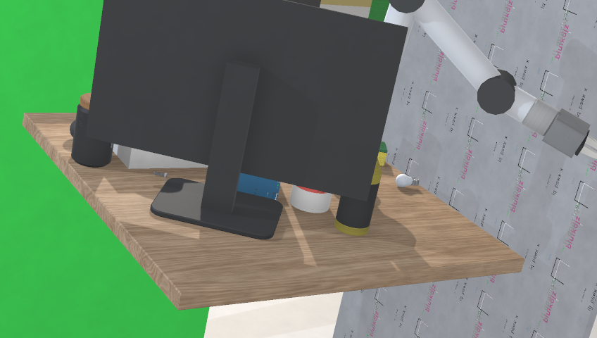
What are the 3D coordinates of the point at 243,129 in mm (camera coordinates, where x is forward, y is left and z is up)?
(1870, 93, 68)

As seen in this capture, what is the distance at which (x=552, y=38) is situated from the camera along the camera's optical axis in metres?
2.251

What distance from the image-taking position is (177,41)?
1.859 meters

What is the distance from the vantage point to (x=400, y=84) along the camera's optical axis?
268.1 centimetres

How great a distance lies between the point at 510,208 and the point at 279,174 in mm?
672

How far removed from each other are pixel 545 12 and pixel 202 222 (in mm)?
883

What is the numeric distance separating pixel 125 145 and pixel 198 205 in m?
0.167

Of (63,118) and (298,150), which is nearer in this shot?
(298,150)

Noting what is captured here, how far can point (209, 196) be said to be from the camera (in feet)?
6.297

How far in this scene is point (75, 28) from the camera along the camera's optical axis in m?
2.553

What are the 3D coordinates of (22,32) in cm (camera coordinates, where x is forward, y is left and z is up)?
(249.1, 62.7, 31.0)

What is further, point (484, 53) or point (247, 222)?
point (484, 53)

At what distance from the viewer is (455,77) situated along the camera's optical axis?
2.510m

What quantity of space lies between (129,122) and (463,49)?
63.2cm

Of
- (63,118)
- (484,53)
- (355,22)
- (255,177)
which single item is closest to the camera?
(355,22)

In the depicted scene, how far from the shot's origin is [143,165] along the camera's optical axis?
2.068m

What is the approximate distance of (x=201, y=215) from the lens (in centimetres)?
190.1
